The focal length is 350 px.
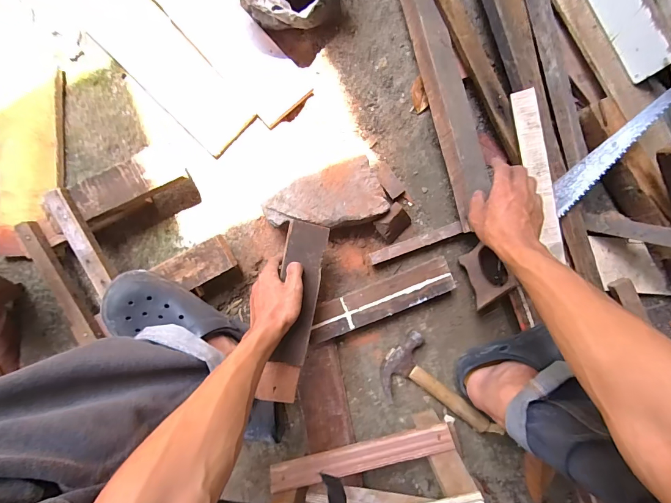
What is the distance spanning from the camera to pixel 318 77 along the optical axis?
66.1 centimetres

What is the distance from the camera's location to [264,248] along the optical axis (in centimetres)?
65.5

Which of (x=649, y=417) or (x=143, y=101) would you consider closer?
(x=649, y=417)

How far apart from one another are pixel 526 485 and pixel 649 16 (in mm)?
806

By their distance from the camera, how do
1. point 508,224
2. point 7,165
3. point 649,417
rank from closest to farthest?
1. point 649,417
2. point 508,224
3. point 7,165

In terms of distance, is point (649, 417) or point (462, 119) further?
point (462, 119)

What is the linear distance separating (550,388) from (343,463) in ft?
1.052

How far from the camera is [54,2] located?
70.0cm

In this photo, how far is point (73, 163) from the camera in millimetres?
659

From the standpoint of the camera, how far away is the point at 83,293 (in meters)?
0.645

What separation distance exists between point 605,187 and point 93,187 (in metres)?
0.871

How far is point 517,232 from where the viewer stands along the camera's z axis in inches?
17.31

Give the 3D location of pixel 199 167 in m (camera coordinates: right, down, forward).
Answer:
(-0.250, -0.155, 0.648)

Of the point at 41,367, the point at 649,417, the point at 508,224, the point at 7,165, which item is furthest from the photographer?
the point at 7,165

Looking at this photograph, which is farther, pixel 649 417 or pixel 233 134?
pixel 233 134

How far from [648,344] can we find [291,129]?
1.958ft

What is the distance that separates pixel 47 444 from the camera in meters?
0.259

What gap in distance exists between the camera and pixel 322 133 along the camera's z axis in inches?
26.42

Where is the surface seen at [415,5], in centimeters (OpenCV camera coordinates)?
(13.7, -42.0, 59.9)

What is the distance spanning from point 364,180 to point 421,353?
0.330m

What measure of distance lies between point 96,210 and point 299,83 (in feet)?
1.353

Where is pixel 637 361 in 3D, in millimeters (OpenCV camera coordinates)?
(223, 81, 260)

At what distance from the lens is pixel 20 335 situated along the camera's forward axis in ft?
2.155
